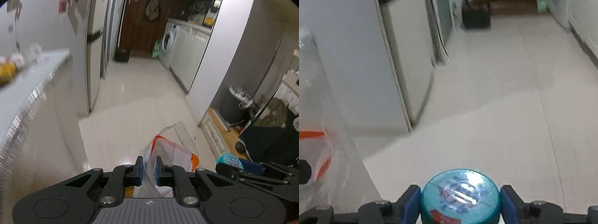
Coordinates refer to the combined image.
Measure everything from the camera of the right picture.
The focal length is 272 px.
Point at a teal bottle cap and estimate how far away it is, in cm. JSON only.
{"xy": [460, 208], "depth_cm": 12.5}
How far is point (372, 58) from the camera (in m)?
1.082
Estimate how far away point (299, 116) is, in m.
0.410
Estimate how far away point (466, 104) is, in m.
1.479
